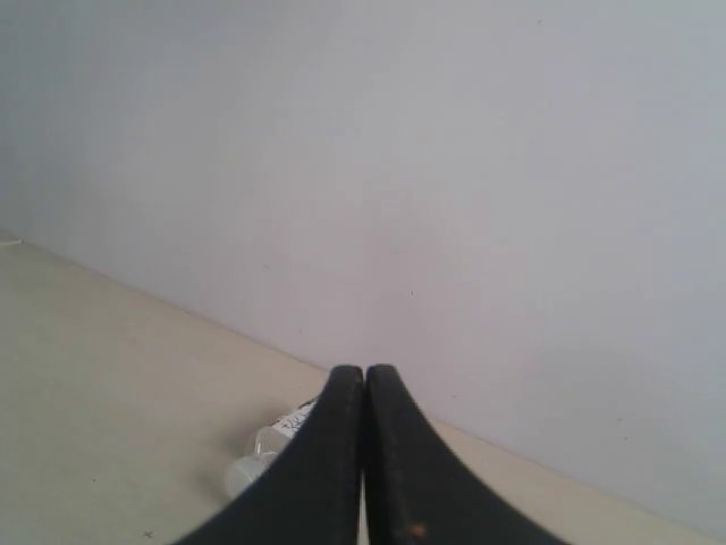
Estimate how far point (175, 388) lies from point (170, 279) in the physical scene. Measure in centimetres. 25.3
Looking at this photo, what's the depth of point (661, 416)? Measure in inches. 26.0
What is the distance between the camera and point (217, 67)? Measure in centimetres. 79.2
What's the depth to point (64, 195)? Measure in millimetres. 969
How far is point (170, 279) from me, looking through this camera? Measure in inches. 36.1
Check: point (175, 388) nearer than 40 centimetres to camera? No
